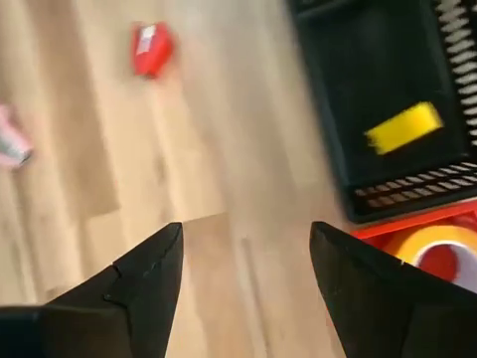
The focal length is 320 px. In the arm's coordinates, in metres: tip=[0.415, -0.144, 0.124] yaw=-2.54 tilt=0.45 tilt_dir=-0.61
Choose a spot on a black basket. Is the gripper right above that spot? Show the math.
Black basket: at (398, 53)
Where the gripper would land: (262, 214)
Error right in the picture ≈ 0.094 m
Error up in the picture ≈ 0.112 m
Picture right, in the arm's axes = (cos(yaw), sin(yaw)) = (cos(-2.54), sin(-2.54)) = (-0.824, -0.566)
Picture up, in the arm's axes = (-sin(yaw), cos(yaw)) = (0.566, -0.824)
Move = error right * picture right + error up * picture up = 0.094 * (-0.824, -0.566) + 0.112 * (0.566, -0.824) = (-0.014, -0.145) m
Goal = tip + move = (0.415, -0.144) + (-0.014, -0.145) = (0.401, -0.289) m
Length of the move = sqrt((-0.014)^2 + (-0.145)^2) = 0.146 m
Lined up (within 0.02 m)? 0.146 >= 0.02, so no
